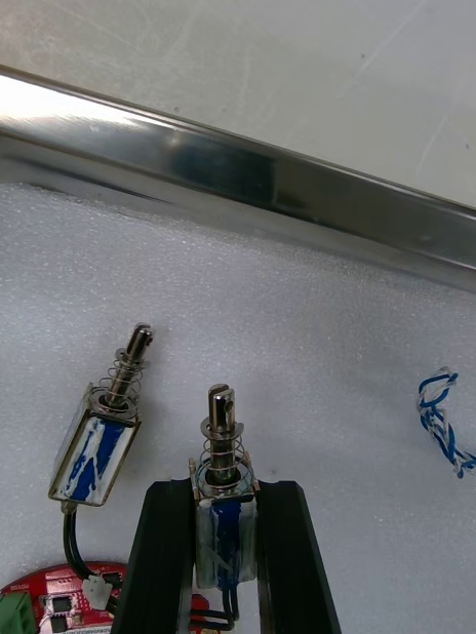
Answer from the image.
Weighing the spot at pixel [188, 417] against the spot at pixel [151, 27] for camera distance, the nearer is the spot at pixel [151, 27].
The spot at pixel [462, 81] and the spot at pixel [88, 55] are 3.8 in apart.
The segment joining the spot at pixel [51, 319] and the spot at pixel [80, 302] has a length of 0.4 in.
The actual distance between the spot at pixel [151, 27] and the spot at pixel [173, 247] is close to 2.1 in.
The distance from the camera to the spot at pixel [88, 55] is 3.8 in.
